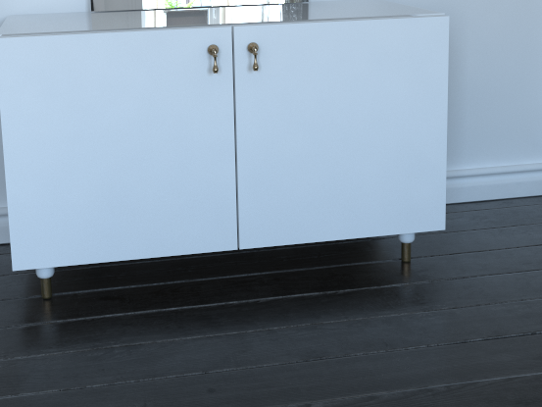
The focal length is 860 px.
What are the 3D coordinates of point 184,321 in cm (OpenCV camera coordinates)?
(-22, 30, 226)

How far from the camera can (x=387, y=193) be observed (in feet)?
8.02

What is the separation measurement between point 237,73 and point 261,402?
83 centimetres

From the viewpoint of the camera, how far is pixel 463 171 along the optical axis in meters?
3.09

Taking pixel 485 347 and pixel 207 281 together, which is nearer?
pixel 485 347

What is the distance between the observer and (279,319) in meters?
2.26

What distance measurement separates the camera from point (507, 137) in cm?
311

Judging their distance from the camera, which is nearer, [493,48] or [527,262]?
[527,262]

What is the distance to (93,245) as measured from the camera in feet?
7.52

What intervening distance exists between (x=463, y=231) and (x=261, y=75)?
0.97 meters

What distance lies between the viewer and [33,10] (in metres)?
2.60

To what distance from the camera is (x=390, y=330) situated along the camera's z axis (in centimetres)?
220

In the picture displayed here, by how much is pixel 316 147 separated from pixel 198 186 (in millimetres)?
336

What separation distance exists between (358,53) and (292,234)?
0.53m

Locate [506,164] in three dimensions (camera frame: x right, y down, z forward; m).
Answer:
(0.84, -0.14, 3.14)

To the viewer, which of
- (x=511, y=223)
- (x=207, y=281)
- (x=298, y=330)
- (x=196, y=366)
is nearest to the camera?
(x=196, y=366)

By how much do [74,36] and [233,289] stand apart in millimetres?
822

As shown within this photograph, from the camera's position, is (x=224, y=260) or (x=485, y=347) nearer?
(x=485, y=347)

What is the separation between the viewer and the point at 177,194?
2.30 meters

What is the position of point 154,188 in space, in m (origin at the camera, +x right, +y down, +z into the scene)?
(-0.31, -0.04, 2.28)

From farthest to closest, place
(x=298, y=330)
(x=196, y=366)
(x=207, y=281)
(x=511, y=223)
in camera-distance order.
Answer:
(x=511, y=223) → (x=207, y=281) → (x=298, y=330) → (x=196, y=366)

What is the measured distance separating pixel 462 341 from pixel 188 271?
2.69 ft

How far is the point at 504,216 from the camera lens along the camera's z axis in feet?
9.79
